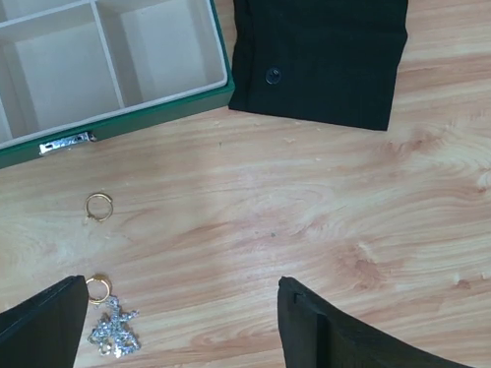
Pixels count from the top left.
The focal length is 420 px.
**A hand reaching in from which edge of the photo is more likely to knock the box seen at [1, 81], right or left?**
left

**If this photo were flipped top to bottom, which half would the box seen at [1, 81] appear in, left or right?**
left

